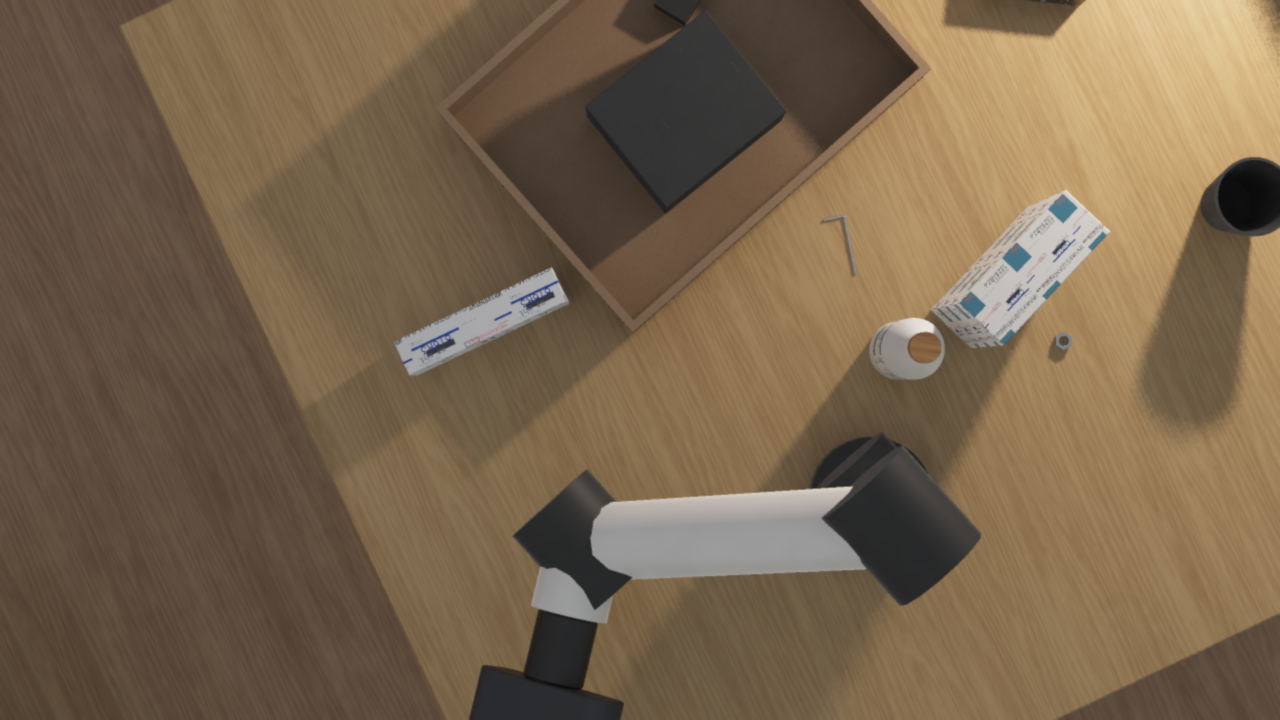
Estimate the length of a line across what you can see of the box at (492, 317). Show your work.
True size ≈ 17.5 cm
Endpoints: (402, 360), (560, 285)
Size in the image = √((560 − 402)² + (360 − 285)²) = 175 px
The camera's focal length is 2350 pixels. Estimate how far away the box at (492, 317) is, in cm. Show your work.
Depth = focal length × true size ÷ size in the image = 2350 × 17.5 ÷ 175 = 235.0 cm
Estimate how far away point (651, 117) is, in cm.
233.2
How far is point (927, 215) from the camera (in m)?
2.429
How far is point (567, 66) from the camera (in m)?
2.427
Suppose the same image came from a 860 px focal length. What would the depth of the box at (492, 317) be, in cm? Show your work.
Depth = focal length × true size ÷ size in the image = 860 × 17.5 ÷ 175 = 86.0 cm
